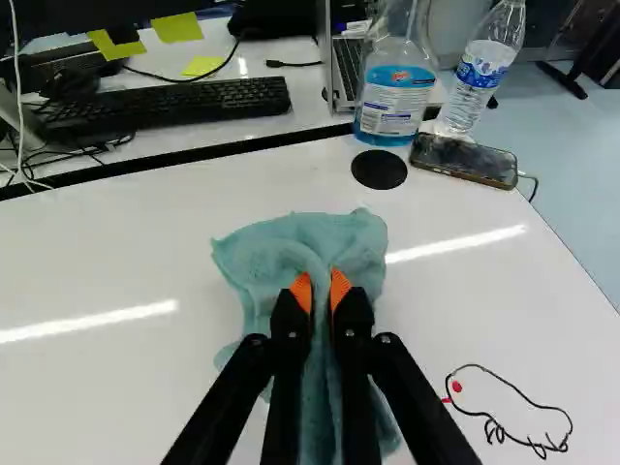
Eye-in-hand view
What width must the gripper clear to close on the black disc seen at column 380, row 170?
0.091m
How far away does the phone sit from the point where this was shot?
0.373m
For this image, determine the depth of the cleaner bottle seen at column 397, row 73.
0.306m
